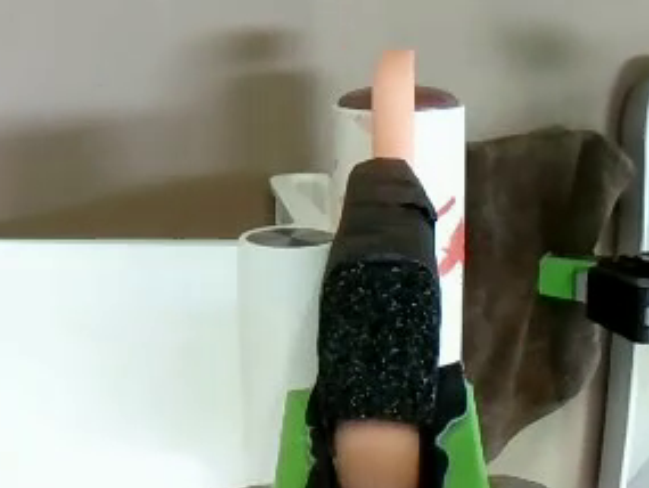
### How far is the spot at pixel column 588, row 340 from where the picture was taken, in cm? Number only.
48.6

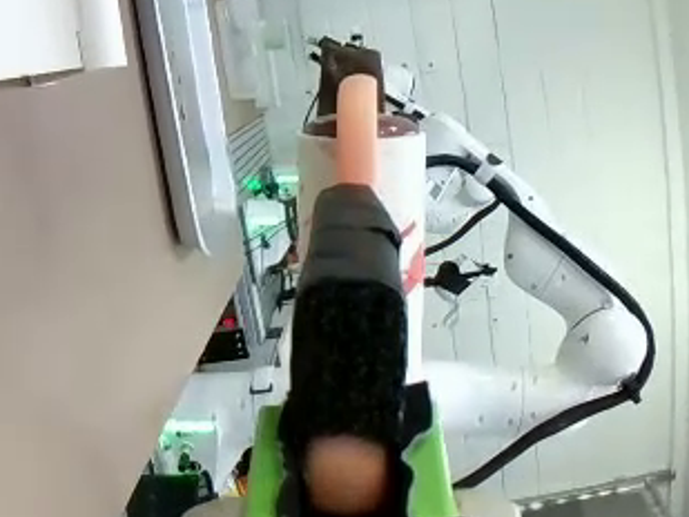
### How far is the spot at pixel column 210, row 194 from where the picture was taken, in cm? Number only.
109.6

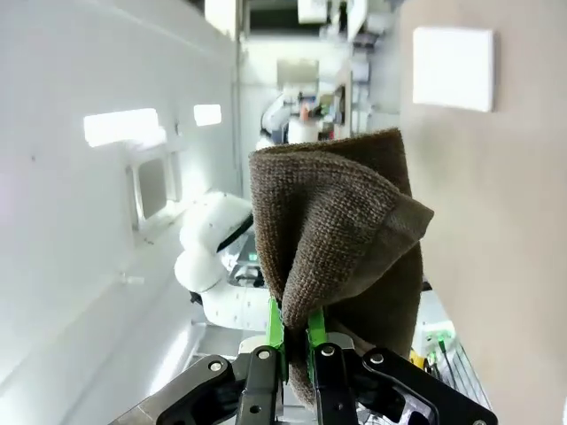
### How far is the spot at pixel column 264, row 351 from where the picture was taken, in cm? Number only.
10.1

